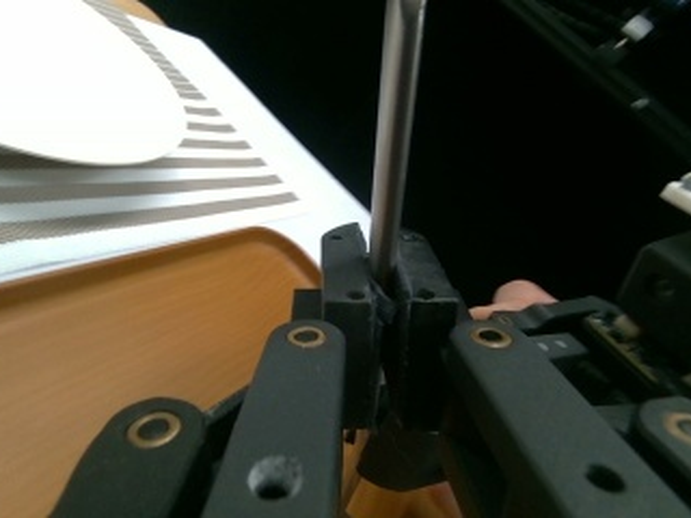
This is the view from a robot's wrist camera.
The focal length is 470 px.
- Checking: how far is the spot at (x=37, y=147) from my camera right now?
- 19.8 cm.
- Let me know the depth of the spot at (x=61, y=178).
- 24.1 cm.
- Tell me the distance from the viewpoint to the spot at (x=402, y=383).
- 8.5 cm.
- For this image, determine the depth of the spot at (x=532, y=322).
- 16.6 cm.
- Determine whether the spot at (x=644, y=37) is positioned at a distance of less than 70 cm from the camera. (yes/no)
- No.
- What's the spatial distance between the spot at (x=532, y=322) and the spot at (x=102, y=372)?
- 16.1 cm.
